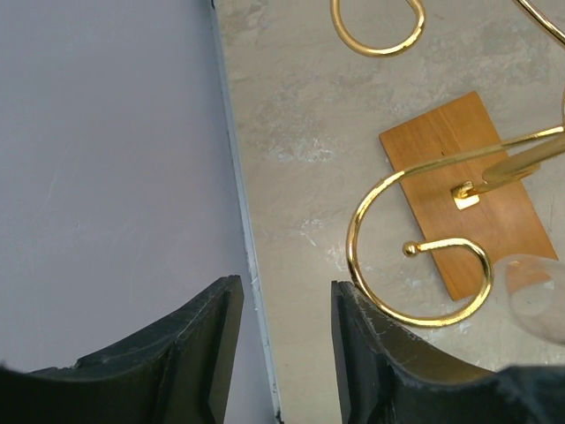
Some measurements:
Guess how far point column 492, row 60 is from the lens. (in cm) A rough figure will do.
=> Looks like 43 cm.
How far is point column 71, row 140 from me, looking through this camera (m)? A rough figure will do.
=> 0.29 m or so.
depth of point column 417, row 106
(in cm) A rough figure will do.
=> I'd estimate 46 cm.
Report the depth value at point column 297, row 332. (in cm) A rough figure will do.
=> 48 cm from the camera.
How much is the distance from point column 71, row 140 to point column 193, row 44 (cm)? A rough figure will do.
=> Around 28 cm, point to point.
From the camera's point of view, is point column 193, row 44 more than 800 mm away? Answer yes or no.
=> No.
